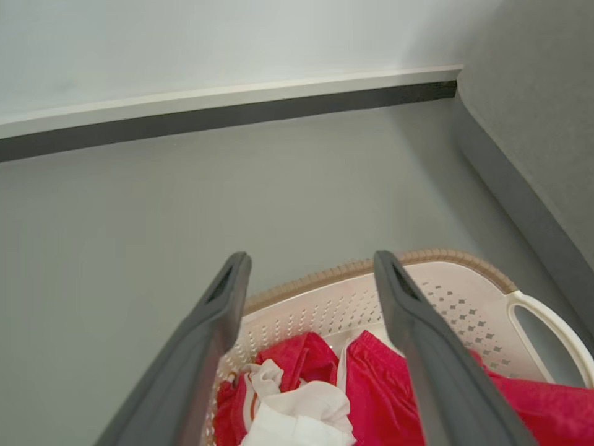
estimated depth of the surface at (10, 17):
32.4 cm
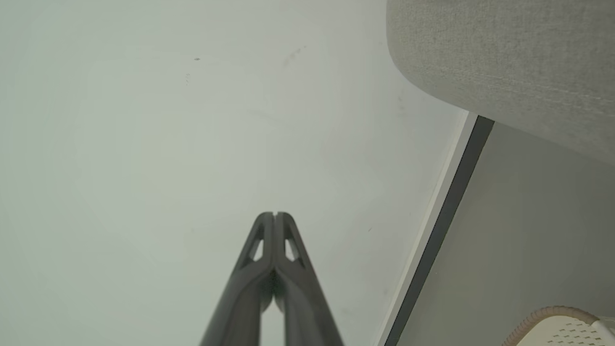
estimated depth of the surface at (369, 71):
59.0 cm
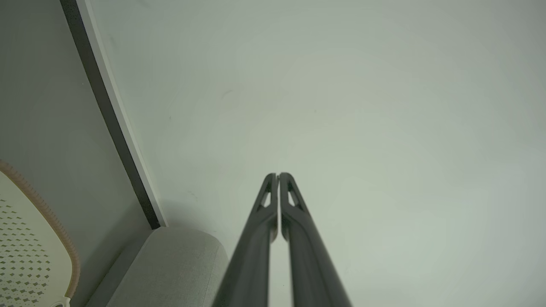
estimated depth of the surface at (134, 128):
63.0 cm
